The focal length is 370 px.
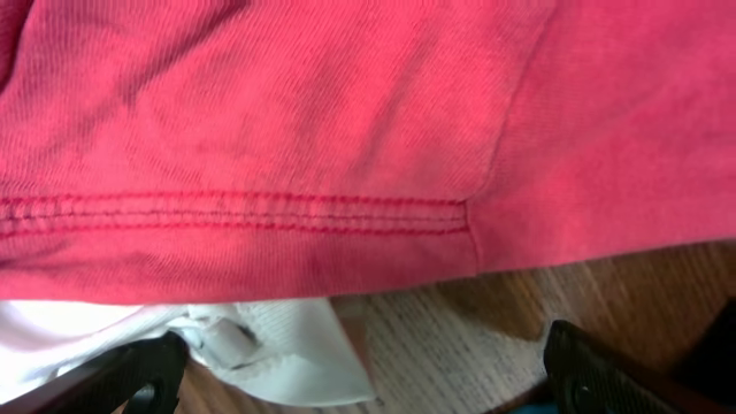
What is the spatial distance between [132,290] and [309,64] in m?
0.06

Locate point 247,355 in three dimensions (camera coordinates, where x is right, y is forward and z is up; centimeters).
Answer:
(-2.9, 9.1, -3.6)

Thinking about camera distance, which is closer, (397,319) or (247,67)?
(247,67)

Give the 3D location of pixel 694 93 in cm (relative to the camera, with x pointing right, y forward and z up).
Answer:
(7.3, 8.2, 2.5)

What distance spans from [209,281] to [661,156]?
0.10m

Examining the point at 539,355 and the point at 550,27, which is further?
the point at 539,355

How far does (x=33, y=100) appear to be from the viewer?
73 millimetres

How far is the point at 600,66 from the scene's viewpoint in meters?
0.08

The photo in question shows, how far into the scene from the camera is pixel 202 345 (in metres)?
0.09

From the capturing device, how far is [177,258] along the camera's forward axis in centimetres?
8.1

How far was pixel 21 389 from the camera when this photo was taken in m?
0.09

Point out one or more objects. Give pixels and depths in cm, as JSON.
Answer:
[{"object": "crumpled red shirt", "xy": [344, 127], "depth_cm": 7.5}]

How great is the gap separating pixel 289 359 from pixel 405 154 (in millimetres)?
55

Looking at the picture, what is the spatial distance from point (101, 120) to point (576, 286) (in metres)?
0.12

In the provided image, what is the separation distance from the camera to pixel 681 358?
10.4cm

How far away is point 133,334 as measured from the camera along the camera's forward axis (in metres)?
0.09

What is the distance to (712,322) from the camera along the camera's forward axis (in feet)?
0.33
